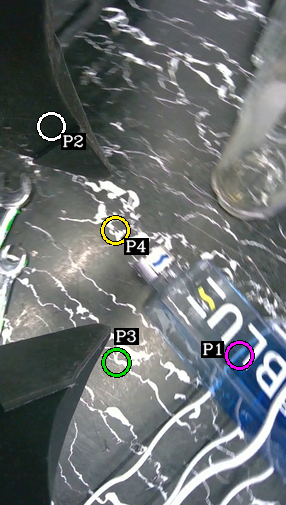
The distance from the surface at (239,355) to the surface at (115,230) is 17.7 cm.
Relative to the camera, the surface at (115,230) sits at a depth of 29.8 cm.
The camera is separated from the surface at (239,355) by 19.8 cm.
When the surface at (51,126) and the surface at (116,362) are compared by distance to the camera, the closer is the surface at (51,126).
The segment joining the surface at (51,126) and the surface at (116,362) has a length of 23.7 cm.
